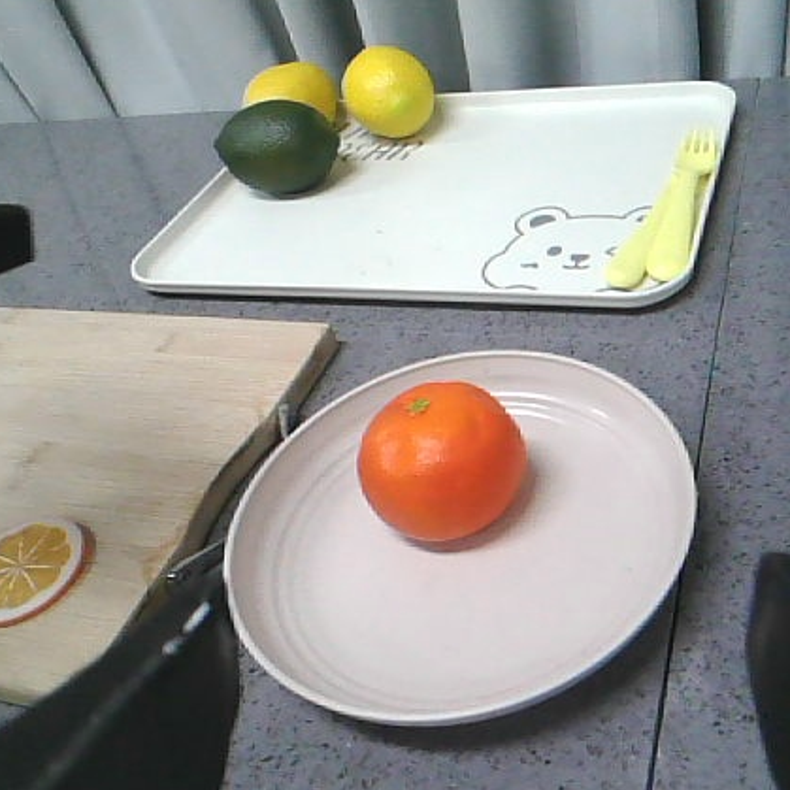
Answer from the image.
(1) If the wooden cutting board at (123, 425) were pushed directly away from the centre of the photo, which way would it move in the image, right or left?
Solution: left
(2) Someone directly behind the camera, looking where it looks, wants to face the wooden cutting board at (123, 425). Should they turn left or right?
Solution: left
